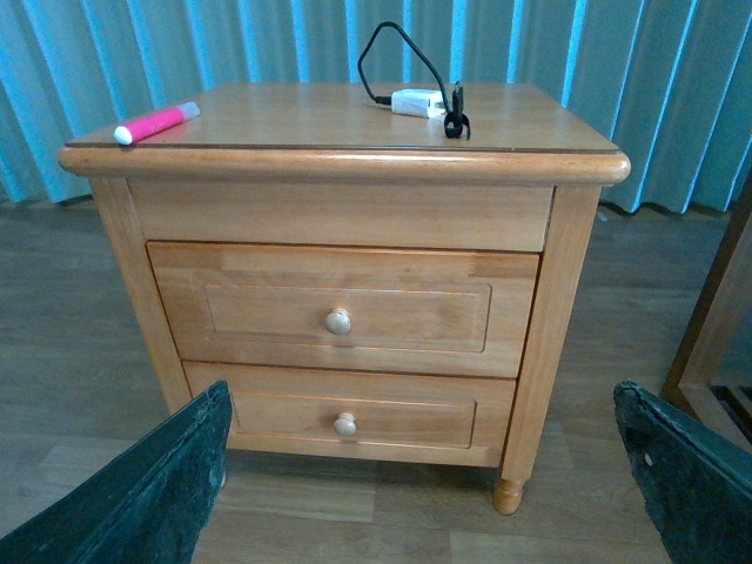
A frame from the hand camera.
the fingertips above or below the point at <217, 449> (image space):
above
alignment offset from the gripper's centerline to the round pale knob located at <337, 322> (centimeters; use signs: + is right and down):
(-4.6, 18.4)
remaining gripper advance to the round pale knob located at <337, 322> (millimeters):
296
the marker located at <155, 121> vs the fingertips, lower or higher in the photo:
higher
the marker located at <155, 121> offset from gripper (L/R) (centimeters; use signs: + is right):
-21.4
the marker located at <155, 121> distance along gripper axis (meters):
0.373
